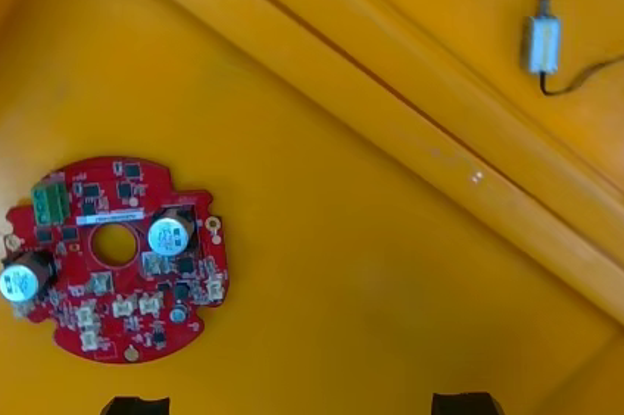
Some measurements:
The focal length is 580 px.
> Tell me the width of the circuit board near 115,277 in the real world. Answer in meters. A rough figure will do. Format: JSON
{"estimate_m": 0.09}
